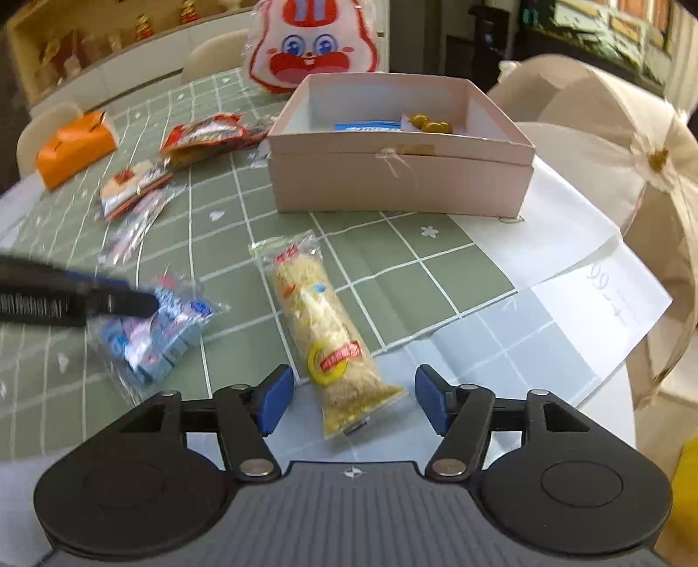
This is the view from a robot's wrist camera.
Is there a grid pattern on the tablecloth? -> Yes, the tablecloth has a pattern of pale grid lines.
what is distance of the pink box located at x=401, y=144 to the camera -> approx. 20.2 centimeters
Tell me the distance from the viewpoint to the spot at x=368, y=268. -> approx. 21.0 centimeters
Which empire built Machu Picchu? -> The Inca Empire
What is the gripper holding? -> Nothing, it looks empty
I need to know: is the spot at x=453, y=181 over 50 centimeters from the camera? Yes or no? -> no
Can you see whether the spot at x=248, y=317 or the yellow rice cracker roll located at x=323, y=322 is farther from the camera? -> the spot at x=248, y=317
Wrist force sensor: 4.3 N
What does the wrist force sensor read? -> 4.3 N
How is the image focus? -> The middle of the table is fairly sharp, while the far background is blurry.
